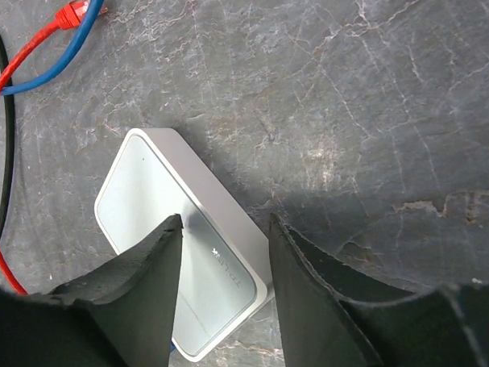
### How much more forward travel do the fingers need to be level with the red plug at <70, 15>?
13.8 cm.

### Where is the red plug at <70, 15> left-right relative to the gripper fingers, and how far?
Left: 9.9 cm.

